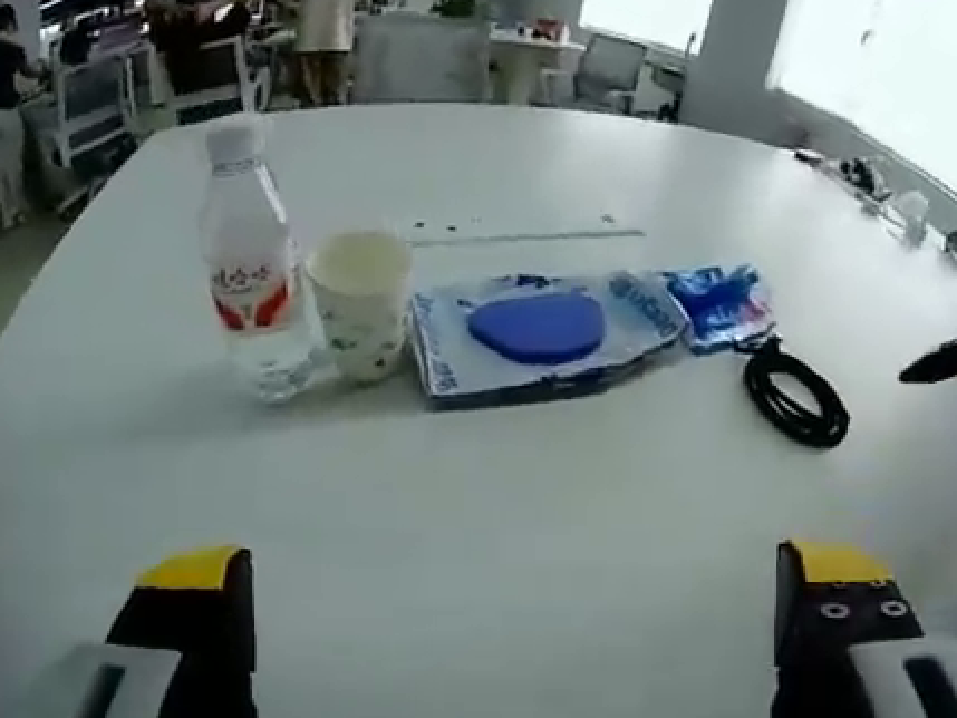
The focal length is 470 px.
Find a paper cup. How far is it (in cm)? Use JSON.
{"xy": [358, 270], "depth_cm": 27.2}
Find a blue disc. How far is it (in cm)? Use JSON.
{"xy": [547, 328], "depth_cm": 35.2}
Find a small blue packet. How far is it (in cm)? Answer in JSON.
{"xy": [726, 304], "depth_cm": 42.2}
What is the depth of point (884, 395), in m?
0.379
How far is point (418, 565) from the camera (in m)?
0.216
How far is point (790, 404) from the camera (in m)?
0.333
